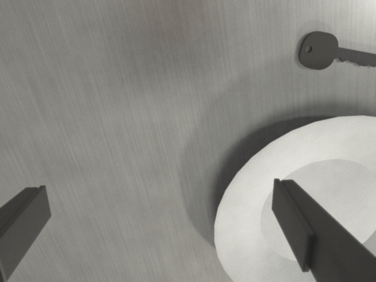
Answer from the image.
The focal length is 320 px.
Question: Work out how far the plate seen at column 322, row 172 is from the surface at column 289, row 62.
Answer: approx. 84 mm

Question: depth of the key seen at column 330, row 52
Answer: approx. 192 mm

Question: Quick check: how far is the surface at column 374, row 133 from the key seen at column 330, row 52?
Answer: approx. 61 mm

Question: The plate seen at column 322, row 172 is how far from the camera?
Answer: approx. 225 mm

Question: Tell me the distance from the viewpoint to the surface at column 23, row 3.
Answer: approx. 177 mm

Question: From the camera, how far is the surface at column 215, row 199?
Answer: approx. 235 mm

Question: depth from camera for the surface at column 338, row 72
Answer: approx. 201 mm

